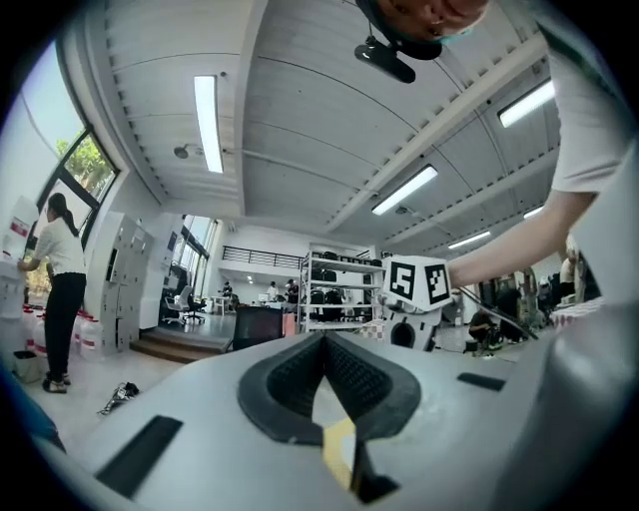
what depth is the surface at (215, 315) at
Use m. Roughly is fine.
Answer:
4.72 m
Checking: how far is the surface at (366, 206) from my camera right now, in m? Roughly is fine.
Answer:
2.83 m
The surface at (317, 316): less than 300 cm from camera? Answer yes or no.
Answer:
no
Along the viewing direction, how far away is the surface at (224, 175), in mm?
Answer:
2051 mm
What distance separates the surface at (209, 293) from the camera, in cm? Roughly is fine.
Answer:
527 cm
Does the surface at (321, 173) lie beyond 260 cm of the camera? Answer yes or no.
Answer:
no
